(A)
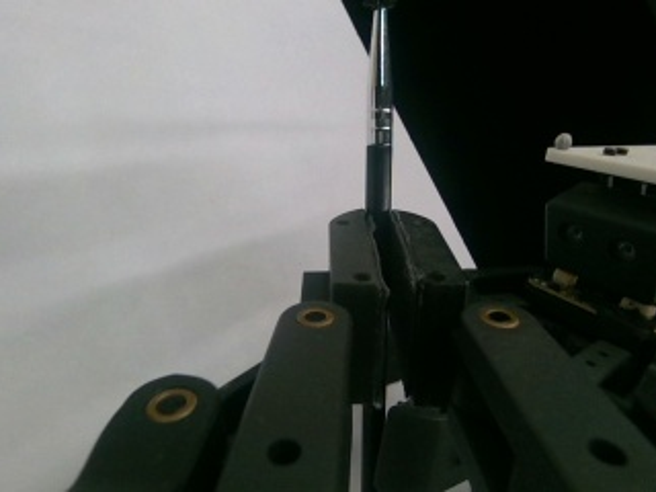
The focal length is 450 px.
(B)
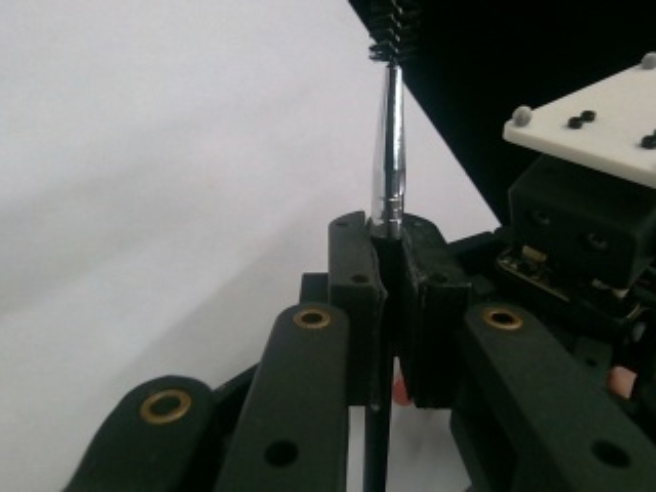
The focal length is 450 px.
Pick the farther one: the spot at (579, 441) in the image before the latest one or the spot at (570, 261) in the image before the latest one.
the spot at (570, 261) in the image before the latest one
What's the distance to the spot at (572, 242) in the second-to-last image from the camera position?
0.174 m
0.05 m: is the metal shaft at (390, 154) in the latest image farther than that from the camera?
yes
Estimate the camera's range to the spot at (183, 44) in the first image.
0.237 m
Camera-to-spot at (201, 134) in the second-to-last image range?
0.222 m
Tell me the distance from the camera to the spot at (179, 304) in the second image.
0.170 m
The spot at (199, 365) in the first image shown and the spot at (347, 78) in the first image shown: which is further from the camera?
the spot at (347, 78) in the first image shown
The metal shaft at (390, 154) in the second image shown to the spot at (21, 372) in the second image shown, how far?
0.118 m
